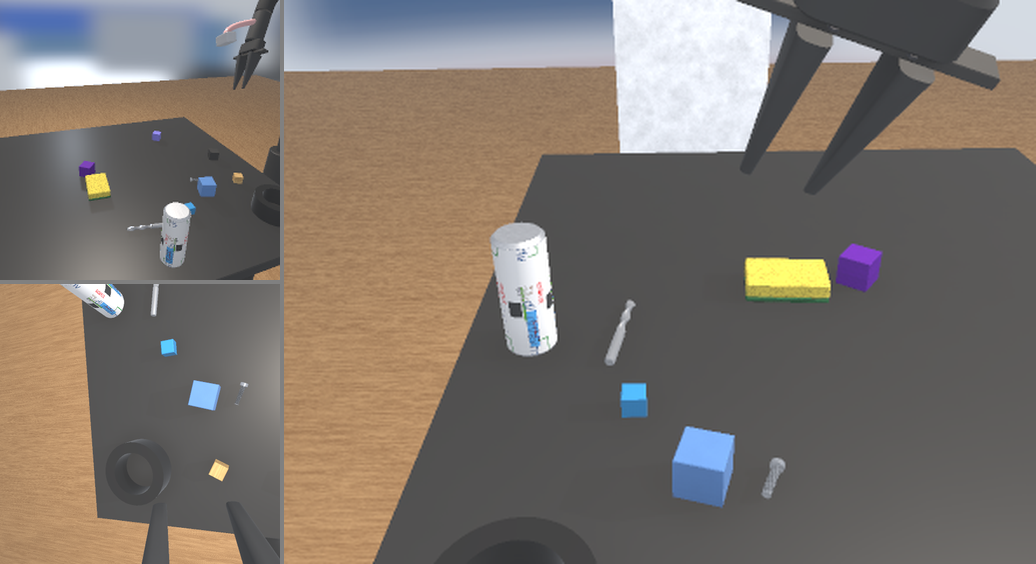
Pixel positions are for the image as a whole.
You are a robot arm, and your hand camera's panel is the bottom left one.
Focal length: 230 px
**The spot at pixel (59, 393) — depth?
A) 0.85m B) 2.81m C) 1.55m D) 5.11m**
C) 1.55m

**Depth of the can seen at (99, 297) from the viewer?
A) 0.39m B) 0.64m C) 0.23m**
A) 0.39m

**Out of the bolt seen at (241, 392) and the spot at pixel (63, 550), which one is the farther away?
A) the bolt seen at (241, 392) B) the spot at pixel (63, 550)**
B) the spot at pixel (63, 550)

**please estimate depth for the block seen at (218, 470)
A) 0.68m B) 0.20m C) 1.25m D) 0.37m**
D) 0.37m

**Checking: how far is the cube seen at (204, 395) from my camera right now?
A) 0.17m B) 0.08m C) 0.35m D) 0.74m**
C) 0.35m

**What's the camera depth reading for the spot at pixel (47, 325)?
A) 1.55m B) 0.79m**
A) 1.55m

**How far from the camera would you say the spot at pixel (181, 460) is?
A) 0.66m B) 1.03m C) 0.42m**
C) 0.42m

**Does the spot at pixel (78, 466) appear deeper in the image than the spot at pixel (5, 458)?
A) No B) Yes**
A) No

